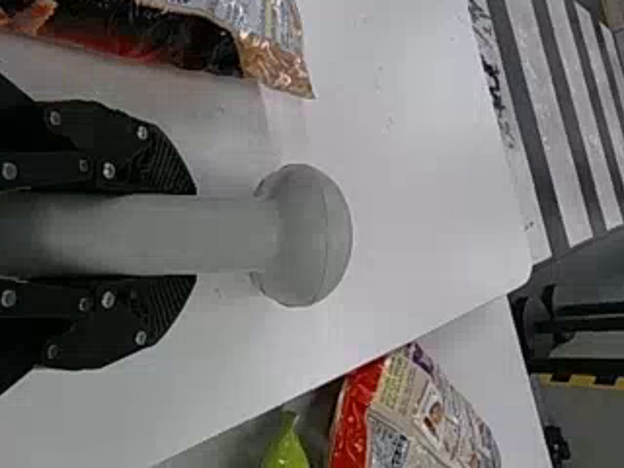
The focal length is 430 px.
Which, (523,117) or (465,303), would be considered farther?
(523,117)

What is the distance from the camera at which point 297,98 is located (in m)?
0.30

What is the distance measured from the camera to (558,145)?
2938 millimetres

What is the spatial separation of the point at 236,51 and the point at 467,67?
0.34 m

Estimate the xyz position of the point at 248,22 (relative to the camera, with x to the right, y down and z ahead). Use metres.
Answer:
(-0.033, -0.111, 0.222)

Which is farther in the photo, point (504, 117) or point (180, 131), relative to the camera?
point (504, 117)

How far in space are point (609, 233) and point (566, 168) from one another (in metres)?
0.86

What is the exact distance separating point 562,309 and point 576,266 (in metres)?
0.55

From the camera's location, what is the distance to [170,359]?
21.1 centimetres

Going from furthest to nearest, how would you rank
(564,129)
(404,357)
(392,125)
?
(564,129) → (392,125) → (404,357)

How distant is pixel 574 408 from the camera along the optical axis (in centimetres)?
199.2

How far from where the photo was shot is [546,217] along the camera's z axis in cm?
253.9

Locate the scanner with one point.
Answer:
(307, 234)

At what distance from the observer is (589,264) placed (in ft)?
9.52

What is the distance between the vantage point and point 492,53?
2.46 m

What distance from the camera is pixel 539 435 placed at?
1.724ft

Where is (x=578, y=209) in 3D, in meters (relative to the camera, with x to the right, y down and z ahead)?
(1.906, -0.175, 2.951)

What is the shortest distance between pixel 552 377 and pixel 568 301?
2.154ft
